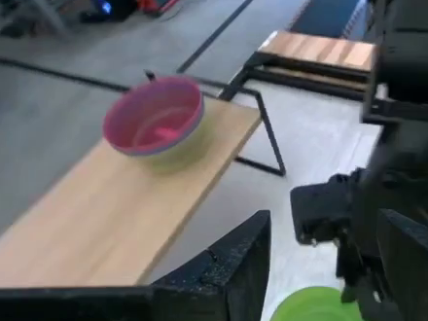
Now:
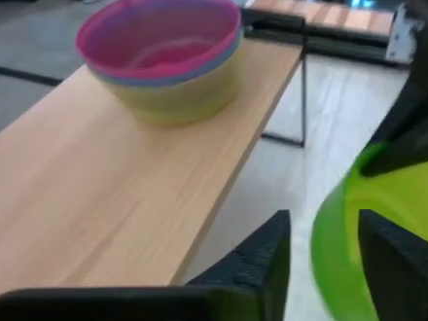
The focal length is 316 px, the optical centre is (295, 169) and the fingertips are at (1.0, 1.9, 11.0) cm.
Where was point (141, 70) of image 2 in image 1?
[139, 146]
